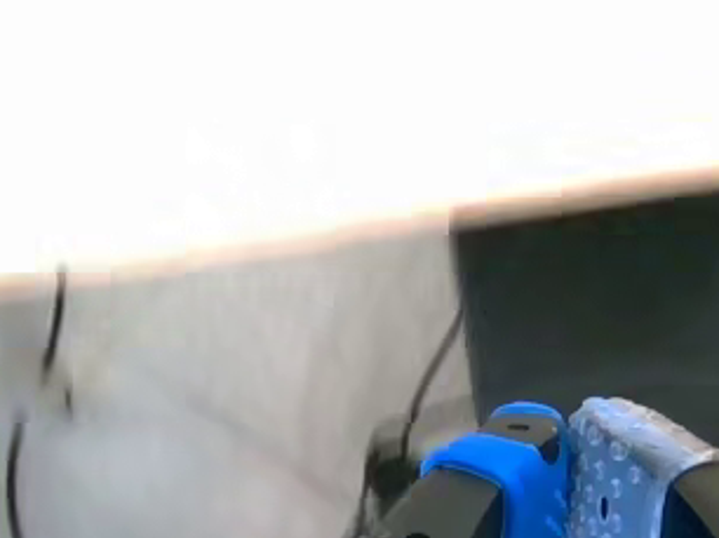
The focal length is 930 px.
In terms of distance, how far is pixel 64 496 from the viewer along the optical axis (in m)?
0.852

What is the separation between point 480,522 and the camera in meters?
0.091

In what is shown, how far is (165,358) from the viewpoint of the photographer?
872mm

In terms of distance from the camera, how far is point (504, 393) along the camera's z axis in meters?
0.372

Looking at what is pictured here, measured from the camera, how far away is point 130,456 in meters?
0.856

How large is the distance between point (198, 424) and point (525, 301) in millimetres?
540

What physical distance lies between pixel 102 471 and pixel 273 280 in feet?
0.758

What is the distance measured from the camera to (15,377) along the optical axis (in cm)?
87.6

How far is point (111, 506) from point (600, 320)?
0.603m

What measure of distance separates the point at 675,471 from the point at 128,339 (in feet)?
2.691

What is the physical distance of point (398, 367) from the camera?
0.858 m

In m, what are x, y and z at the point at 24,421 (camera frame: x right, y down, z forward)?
(-0.298, 0.140, 0.867)

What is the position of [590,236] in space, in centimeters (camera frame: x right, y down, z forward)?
(9.6, -1.4, 38.3)

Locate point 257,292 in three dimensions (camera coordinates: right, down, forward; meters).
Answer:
(-0.092, 0.024, 0.879)

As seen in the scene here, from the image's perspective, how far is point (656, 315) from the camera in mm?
375

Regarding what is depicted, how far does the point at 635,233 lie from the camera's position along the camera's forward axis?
38.2cm
